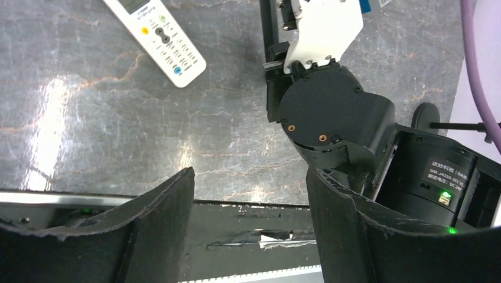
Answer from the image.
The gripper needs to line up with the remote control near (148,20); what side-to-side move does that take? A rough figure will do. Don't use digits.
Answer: One hundred thirteen millimetres to the left.
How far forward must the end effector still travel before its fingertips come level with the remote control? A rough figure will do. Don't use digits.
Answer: Two hundred millimetres.
